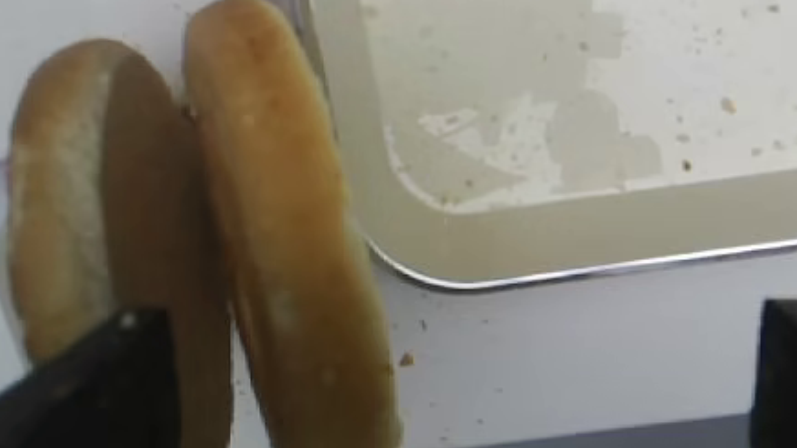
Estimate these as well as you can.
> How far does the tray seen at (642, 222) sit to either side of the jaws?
44 mm to the right.
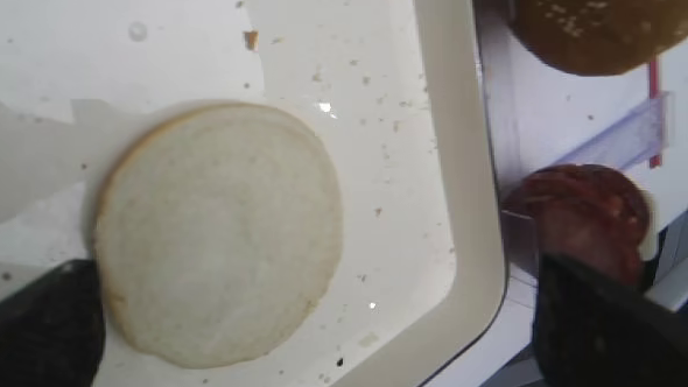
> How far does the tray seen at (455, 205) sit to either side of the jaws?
67 mm to the right.
